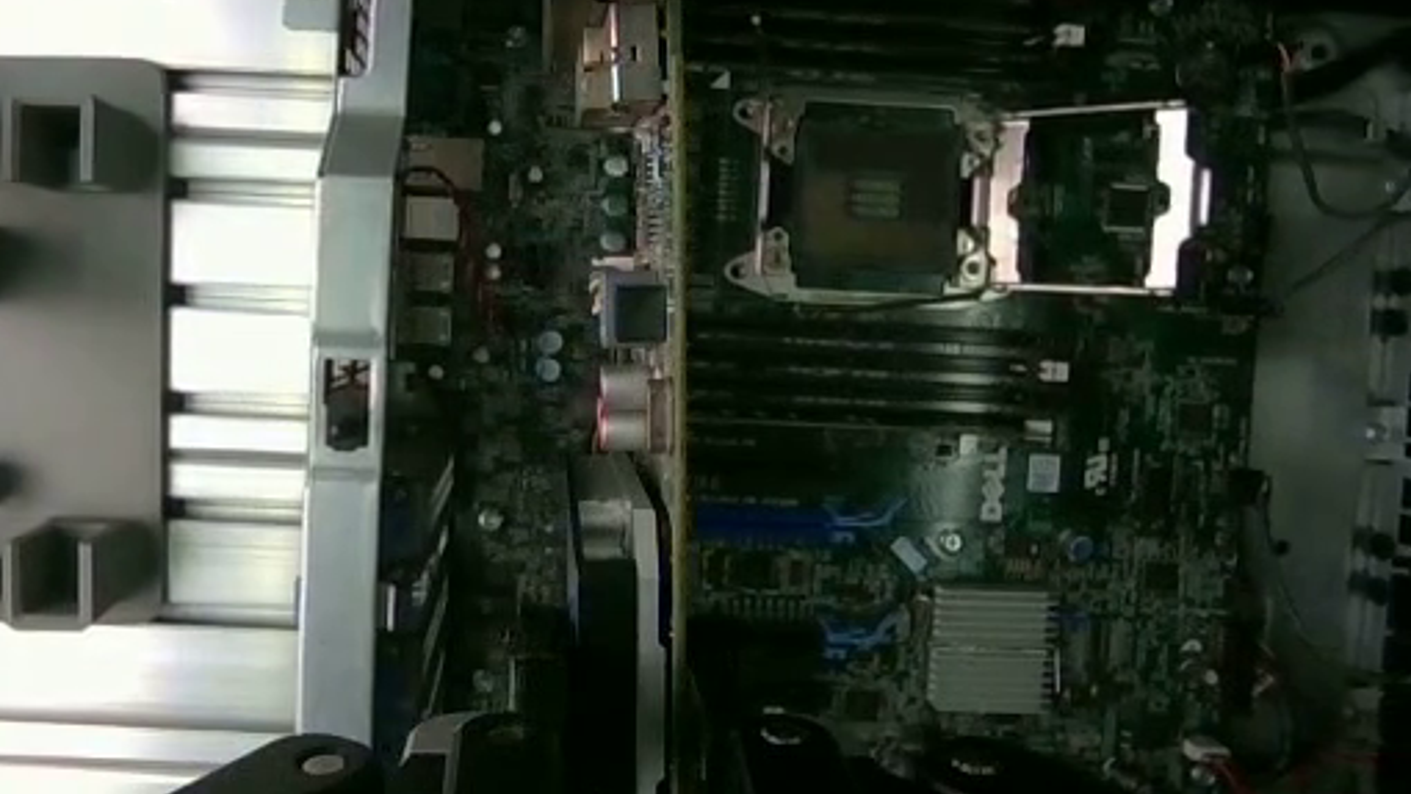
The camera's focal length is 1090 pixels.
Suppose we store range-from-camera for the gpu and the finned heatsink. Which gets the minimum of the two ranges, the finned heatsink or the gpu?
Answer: the gpu
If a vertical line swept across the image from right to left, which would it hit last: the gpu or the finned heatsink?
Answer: the gpu
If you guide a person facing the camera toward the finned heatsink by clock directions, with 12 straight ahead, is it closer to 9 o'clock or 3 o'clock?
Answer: 9 o'clock
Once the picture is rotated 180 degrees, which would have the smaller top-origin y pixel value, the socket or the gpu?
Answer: the gpu
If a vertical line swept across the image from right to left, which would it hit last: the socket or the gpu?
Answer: the gpu
